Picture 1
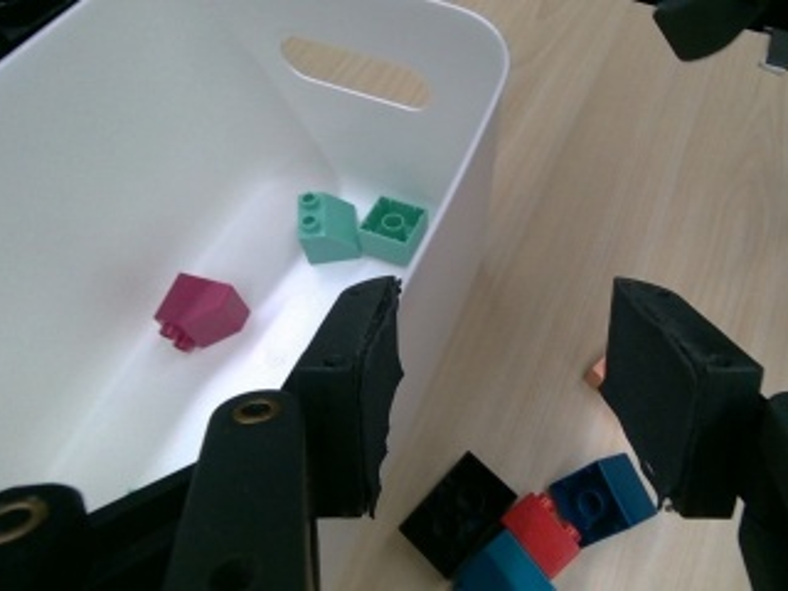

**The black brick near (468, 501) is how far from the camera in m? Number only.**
0.248

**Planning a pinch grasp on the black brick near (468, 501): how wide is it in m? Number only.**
0.032

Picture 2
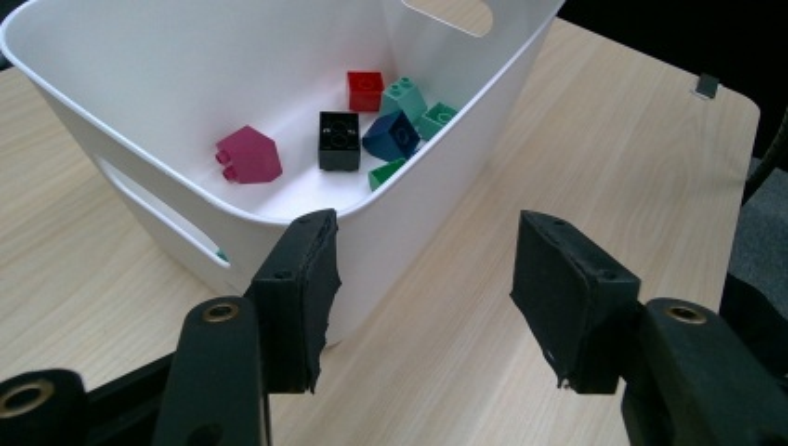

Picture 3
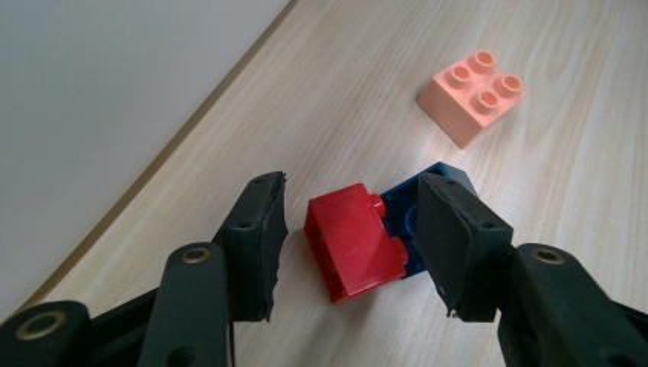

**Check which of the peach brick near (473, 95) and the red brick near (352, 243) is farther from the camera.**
peach brick

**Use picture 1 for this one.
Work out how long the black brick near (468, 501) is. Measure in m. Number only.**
0.046

